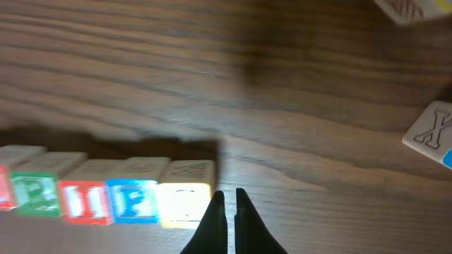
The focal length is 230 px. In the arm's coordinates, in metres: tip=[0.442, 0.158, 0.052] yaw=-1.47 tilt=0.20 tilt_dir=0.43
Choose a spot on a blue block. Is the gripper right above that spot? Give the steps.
Blue block: pixel (131, 192)
Going straight down, the gripper lands at: (230, 156)
Gap right in the image ≈ -0.056 m
Gap up in the image ≈ -0.012 m
Image right, in the arm's axes = (cos(yaw), sin(yaw)) = (cos(-1.47), sin(-1.47)) = (0.101, -0.995)
Image up, in the arm's axes = (-sin(yaw), cos(yaw)) = (0.995, 0.101)
Move = gap right × image right + gap up × image up = -0.056 × (0.101, -0.995) + (-0.012) × (0.995, 0.101) = (-0.018, 0.055) m
Goal = tip + move = (0.442, 0.158) + (-0.018, 0.055) = (0.424, 0.213) m
Distance to move = √((-0.018)² + 0.055²) = 0.058 m
Lined up (within 0.02 m)? 0.058 ≥ 0.02, so no
